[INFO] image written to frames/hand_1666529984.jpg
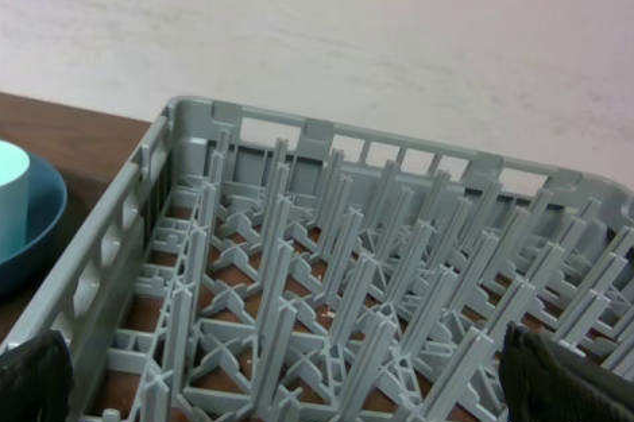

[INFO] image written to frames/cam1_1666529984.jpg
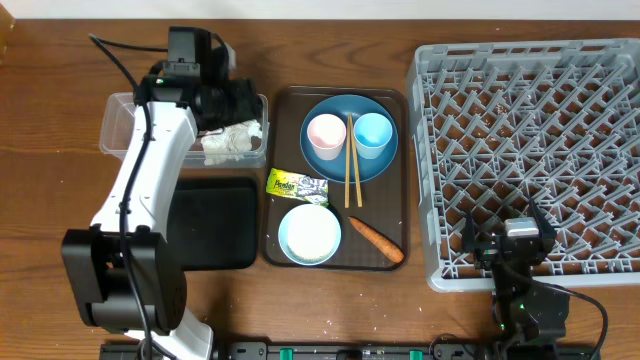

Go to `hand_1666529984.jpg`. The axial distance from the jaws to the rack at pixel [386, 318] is 11.7 cm.
